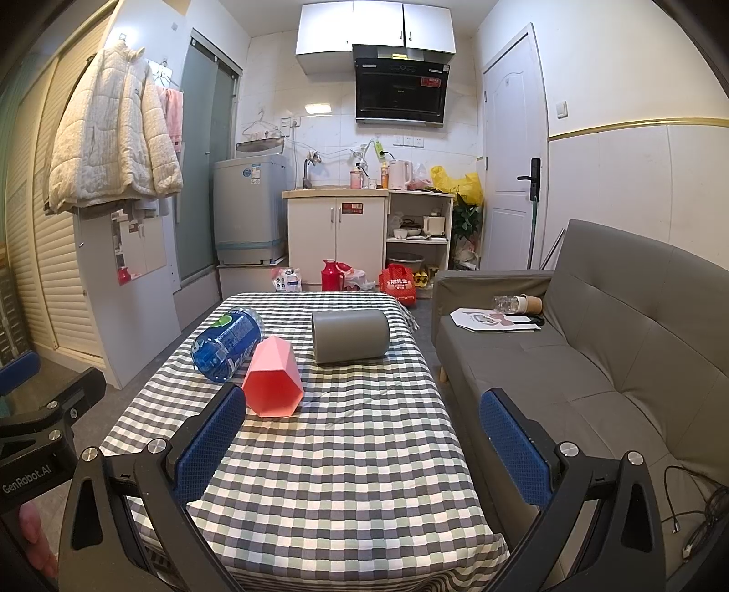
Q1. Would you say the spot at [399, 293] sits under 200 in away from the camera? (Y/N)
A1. Y.

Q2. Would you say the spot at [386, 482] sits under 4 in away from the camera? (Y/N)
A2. N.

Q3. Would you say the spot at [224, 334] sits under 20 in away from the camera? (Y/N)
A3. Y.

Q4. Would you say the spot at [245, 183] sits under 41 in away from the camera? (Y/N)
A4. N.

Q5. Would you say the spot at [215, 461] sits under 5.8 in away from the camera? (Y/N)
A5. Y.

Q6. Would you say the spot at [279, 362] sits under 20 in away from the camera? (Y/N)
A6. Y.

